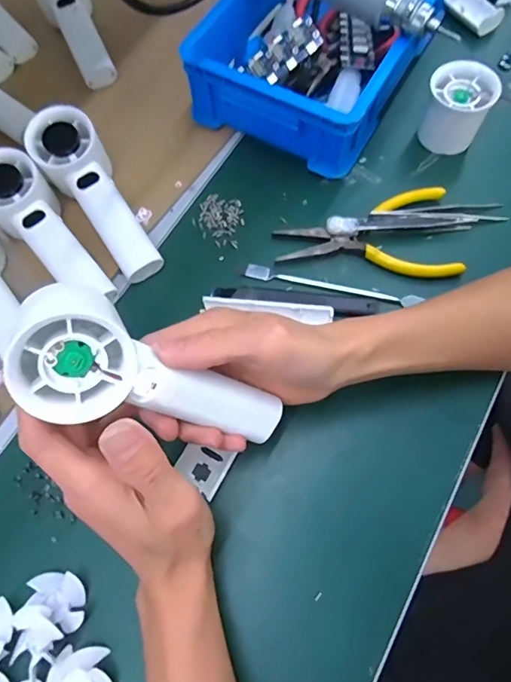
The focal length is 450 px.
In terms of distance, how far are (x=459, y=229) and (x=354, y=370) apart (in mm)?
192

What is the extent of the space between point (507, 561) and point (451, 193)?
1.324 ft

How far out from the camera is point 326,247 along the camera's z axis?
0.375 metres

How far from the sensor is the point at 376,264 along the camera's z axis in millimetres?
374

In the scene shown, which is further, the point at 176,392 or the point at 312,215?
the point at 312,215

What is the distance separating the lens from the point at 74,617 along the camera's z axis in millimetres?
284

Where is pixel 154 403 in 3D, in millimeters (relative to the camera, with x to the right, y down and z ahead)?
(-55, 34, 246)

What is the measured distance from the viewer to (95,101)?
0.478 metres

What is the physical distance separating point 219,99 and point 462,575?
1.793 feet

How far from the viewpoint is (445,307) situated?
0.942 ft

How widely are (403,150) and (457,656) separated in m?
0.478

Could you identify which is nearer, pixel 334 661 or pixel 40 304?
pixel 40 304

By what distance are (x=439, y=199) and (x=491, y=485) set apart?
375 millimetres

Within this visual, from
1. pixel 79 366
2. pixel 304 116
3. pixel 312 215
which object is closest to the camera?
pixel 79 366

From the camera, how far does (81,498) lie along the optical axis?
0.231 m

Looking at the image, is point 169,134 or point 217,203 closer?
point 217,203

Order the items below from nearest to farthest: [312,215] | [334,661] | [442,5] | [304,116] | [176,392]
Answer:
1. [176,392]
2. [334,661]
3. [304,116]
4. [312,215]
5. [442,5]

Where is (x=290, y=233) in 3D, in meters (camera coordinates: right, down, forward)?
(0.030, -0.092, 0.382)

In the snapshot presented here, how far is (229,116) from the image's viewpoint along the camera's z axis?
41.3cm

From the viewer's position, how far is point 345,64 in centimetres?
39.0

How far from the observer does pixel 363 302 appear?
36.2 cm

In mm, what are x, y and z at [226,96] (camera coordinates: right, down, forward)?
(-25, -212, 389)

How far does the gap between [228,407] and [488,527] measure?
0.430 meters
